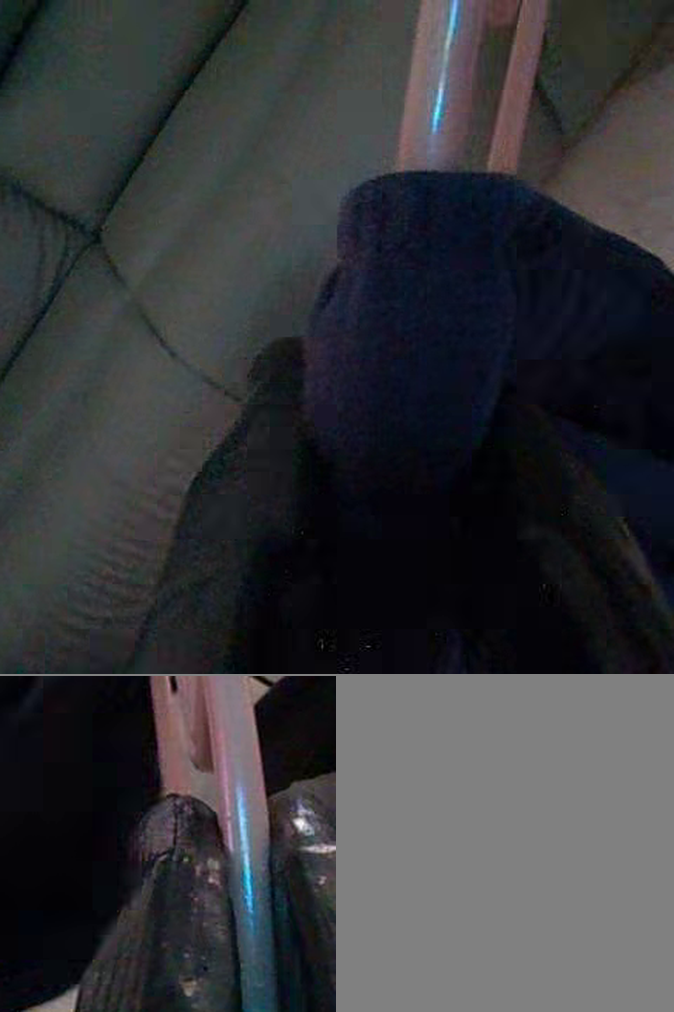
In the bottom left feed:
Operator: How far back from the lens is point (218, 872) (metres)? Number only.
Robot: 0.074
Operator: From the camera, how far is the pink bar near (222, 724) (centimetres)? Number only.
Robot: 8.6
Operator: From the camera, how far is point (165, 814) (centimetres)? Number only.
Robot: 8.2
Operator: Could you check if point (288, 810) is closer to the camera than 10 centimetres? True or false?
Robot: true
